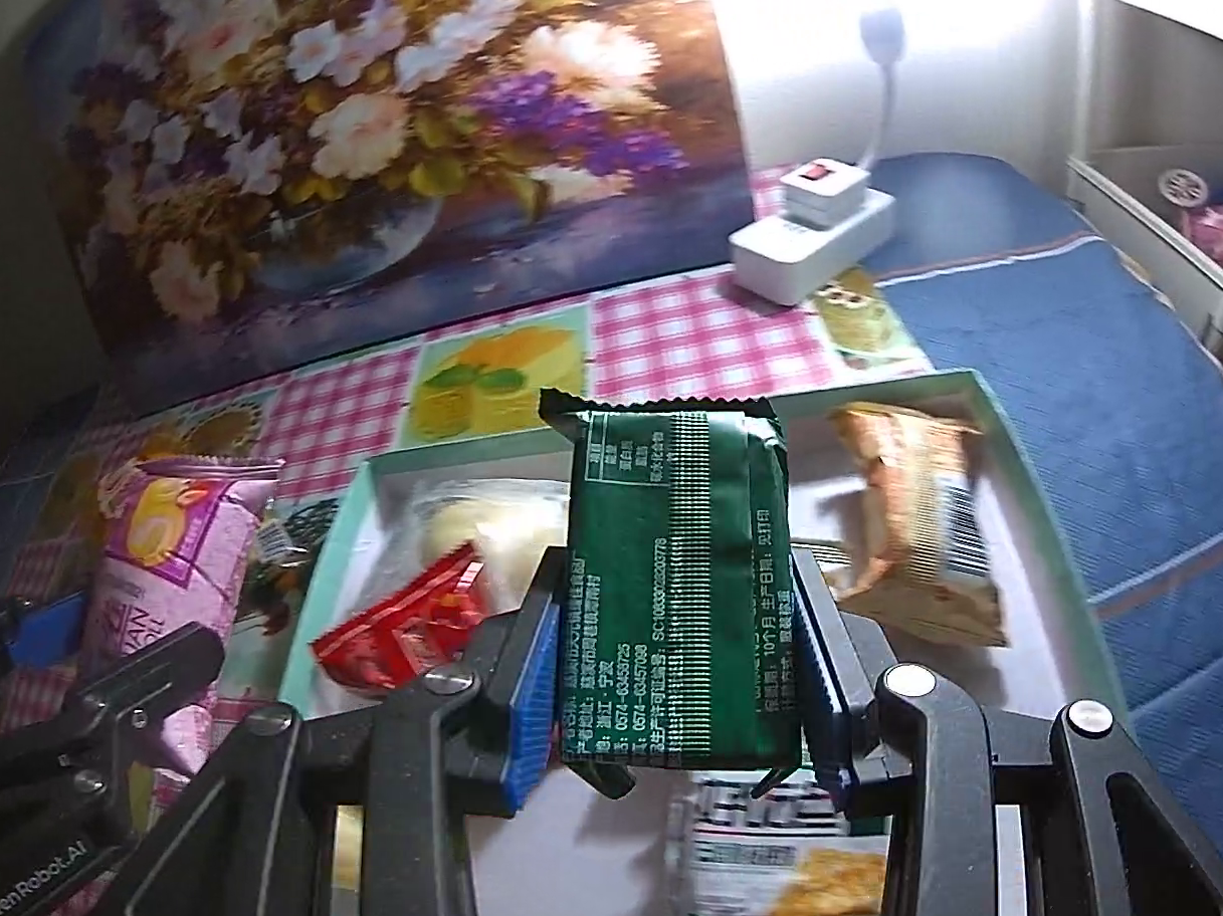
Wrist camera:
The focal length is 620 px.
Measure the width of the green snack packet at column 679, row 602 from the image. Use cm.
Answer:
My estimate is 4 cm.
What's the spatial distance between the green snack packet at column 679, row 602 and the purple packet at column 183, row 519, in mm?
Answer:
Roughly 148 mm in a straight line.
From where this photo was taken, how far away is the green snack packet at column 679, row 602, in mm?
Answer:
I'd estimate 103 mm.
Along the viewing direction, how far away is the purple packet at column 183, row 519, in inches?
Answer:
Approximately 5 in.
